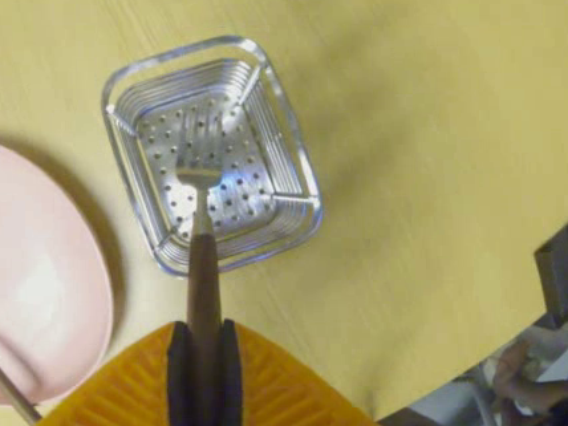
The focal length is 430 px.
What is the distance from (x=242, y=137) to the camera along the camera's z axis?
27.0 centimetres

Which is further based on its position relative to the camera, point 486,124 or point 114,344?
point 486,124

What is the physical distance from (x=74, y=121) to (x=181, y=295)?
149 mm

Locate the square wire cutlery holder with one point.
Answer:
[270,96]

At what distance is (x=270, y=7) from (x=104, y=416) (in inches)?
11.86

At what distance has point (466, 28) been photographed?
0.322 meters

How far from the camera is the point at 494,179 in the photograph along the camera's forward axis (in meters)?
0.328

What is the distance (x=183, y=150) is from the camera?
0.853ft

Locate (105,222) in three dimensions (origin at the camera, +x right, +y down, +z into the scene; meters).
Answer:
(-0.113, 0.009, 0.262)

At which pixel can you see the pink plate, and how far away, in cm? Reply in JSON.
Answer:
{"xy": [4, 222], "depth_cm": 23.9}

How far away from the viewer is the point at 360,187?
30.0 cm

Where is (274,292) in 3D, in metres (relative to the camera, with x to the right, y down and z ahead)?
(-0.005, 0.061, 0.288)

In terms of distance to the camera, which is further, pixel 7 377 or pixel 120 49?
pixel 120 49

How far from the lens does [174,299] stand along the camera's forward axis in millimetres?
274

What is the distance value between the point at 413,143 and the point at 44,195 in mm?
257

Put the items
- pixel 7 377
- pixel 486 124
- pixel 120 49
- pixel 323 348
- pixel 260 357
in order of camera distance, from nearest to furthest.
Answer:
pixel 260 357 → pixel 7 377 → pixel 120 49 → pixel 323 348 → pixel 486 124

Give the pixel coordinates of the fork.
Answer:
(202, 178)

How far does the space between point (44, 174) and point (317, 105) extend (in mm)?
186

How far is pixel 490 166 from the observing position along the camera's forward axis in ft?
1.072

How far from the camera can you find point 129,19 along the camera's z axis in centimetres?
26.0

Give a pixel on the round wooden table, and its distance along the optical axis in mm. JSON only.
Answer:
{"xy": [442, 61], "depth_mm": 315}
